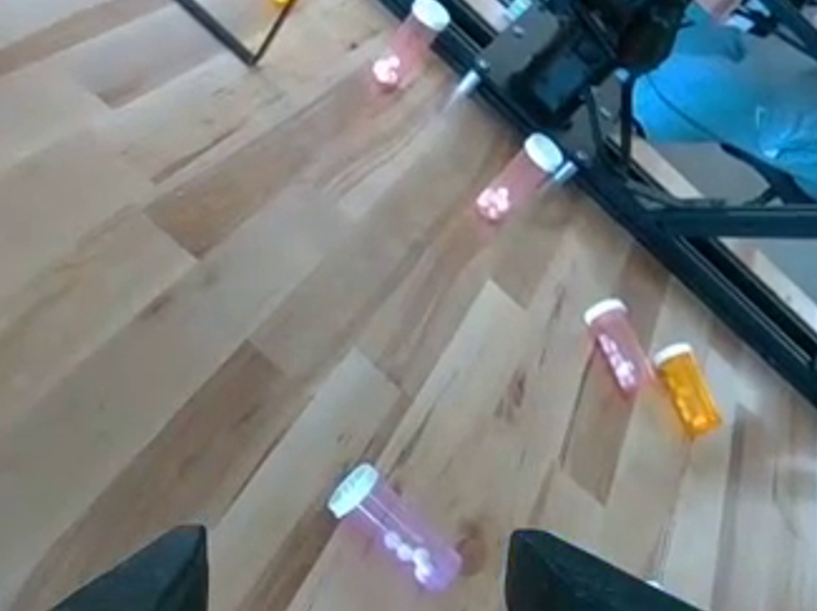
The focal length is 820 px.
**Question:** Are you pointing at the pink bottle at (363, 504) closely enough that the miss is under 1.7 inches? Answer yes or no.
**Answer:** no

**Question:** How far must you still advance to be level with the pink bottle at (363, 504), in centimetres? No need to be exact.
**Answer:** The pink bottle at (363, 504) is 24 centimetres ahead.

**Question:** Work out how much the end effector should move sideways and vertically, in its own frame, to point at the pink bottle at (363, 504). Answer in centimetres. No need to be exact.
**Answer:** It's 2 centimetres to the right and 10 centimetres down in the gripper's frame.

